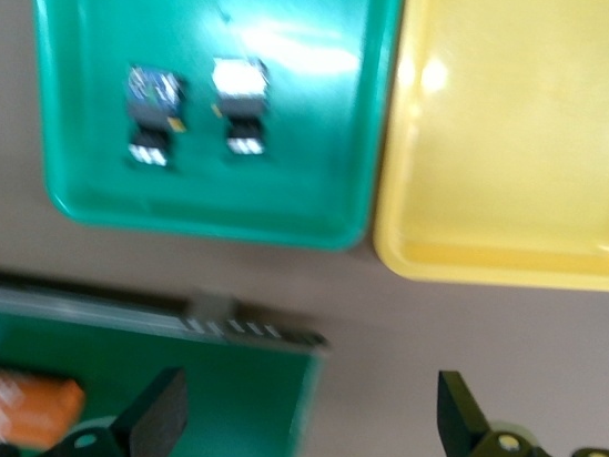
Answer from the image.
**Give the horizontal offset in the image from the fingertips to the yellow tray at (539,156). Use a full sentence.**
Compared with the fingertips, the yellow tray at (539,156) sits off to the side by 18.5 cm right.

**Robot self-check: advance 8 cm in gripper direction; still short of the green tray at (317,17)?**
yes

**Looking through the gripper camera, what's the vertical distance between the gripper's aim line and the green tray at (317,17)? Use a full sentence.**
For the arm to point straight at the green tray at (317,17), its up/down shift in the gripper's own frame is 20.0 cm up.

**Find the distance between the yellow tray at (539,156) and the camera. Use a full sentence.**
The range from the camera to the yellow tray at (539,156) is 37.6 cm.

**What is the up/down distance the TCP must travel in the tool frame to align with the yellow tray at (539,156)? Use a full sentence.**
In the wrist view, the vertical jog that puts the tool tip in line with the yellow tray at (539,156) is 9.4 cm up.

